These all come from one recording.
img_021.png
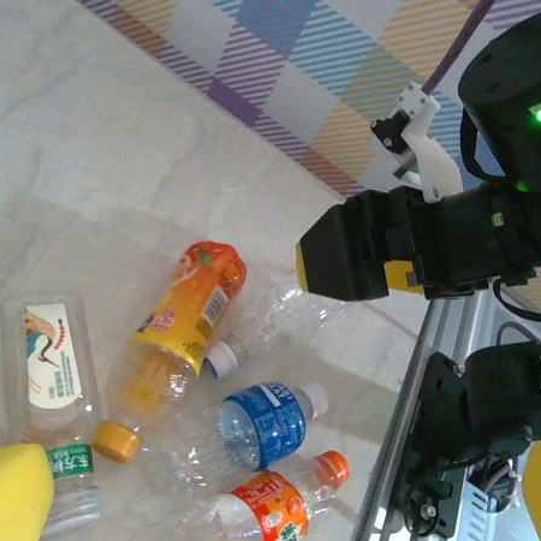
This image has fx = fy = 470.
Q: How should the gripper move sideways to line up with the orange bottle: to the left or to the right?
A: Left.
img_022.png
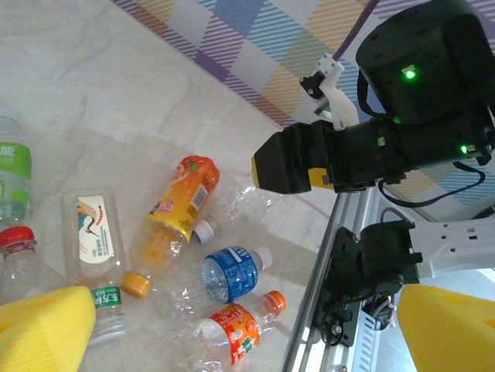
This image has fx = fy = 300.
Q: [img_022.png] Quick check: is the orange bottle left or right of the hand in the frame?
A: Left.
